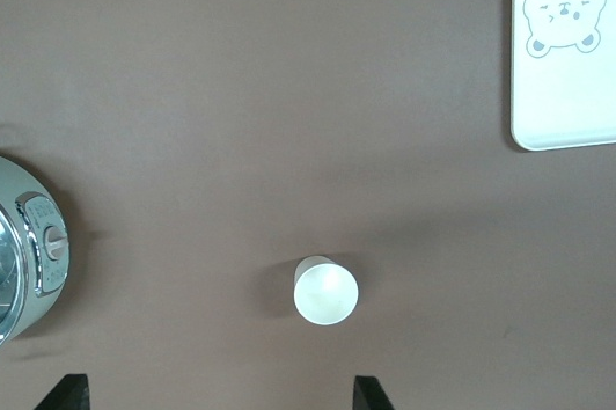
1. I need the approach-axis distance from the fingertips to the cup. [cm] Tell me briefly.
The cup lies ahead of the gripper tips, along the gripper axis, by 36.0 centimetres.
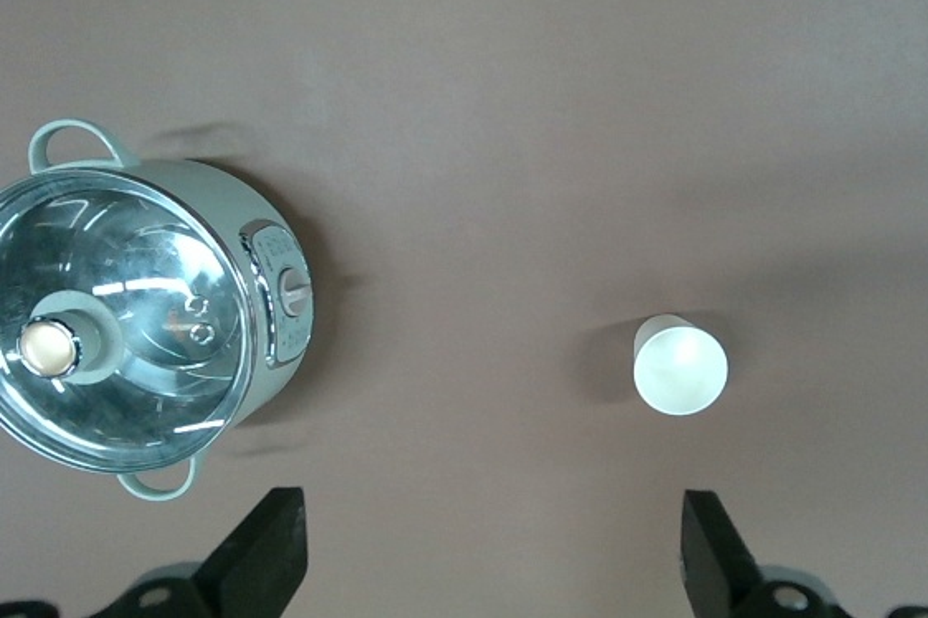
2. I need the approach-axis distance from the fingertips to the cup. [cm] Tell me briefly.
The cup lies ahead of the gripper tips, along the gripper axis, by 35.2 centimetres.
